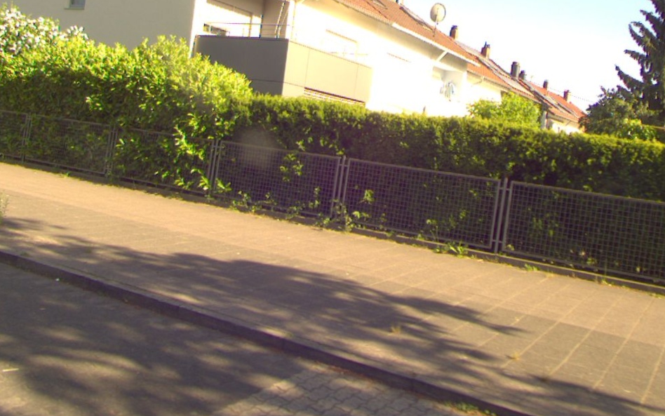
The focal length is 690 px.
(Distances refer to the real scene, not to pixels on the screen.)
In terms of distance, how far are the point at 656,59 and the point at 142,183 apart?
42.0 m

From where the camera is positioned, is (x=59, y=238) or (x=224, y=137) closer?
(x=59, y=238)

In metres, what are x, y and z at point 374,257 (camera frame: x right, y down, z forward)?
(0.52, 0.58, 8.58)

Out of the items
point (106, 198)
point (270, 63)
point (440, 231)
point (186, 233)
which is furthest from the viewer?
point (270, 63)

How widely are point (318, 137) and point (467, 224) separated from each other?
2.77 m

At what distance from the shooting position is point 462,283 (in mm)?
7655

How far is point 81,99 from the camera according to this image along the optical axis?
526 inches

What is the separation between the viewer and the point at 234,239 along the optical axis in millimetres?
8739

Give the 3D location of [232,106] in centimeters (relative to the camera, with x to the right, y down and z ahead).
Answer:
(-170, -166, 1170)

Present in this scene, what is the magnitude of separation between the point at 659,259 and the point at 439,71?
2624 centimetres

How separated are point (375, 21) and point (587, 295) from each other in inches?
775

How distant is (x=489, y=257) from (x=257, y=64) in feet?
31.6

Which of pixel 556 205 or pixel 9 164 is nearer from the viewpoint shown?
pixel 556 205

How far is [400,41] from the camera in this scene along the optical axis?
27.7m

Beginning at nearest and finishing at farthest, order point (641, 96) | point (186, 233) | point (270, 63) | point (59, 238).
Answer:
point (59, 238), point (186, 233), point (270, 63), point (641, 96)

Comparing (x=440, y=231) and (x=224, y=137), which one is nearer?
(x=440, y=231)

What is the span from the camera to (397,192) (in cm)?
1035

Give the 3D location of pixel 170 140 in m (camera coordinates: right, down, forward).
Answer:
(-2.89, -1.16, 12.29)

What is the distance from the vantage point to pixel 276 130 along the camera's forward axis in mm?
11160

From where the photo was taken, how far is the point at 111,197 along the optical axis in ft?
36.7

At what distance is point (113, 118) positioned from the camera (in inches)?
514

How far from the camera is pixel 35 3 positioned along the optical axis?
21.6 metres

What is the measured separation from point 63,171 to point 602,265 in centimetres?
996
